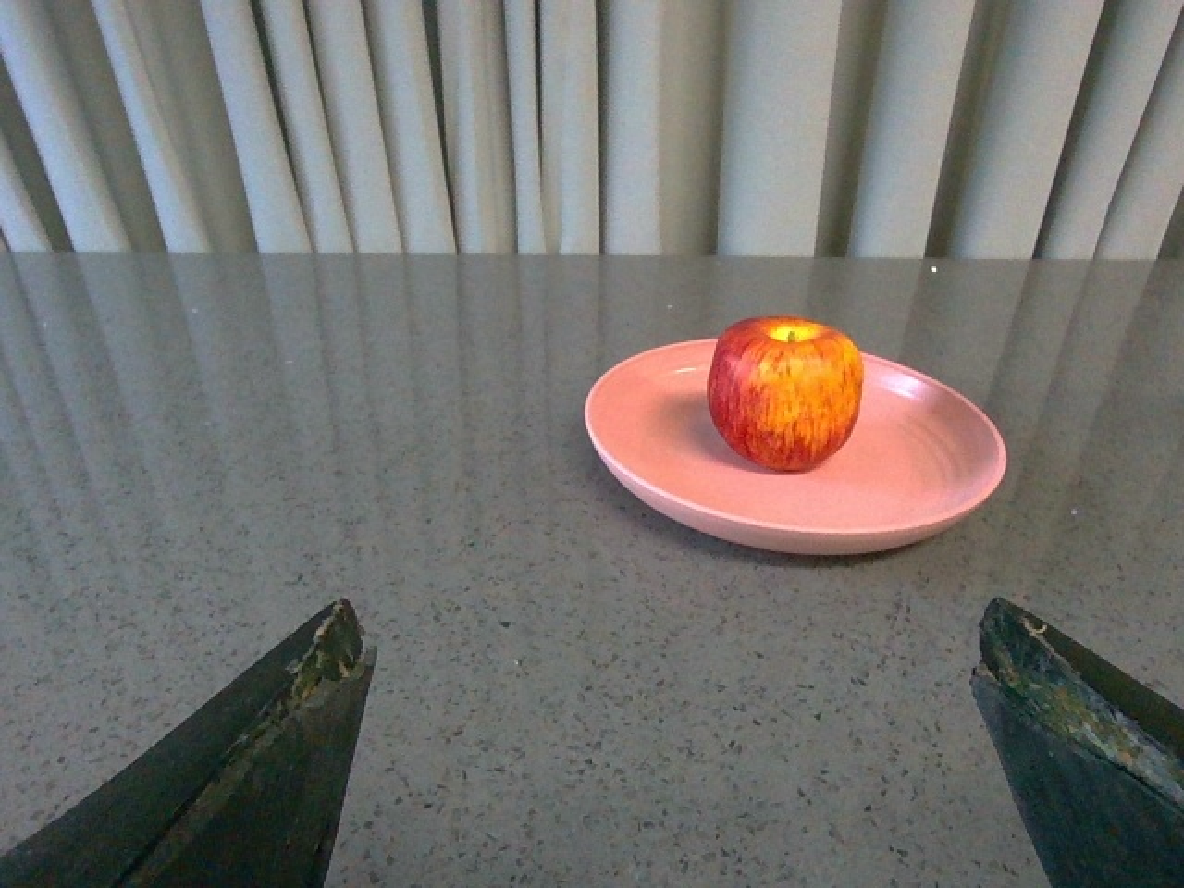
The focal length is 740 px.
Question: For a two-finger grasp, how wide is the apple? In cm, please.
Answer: Approx. 6.8 cm.

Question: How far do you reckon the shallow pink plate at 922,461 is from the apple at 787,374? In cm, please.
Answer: Approx. 9.2 cm.

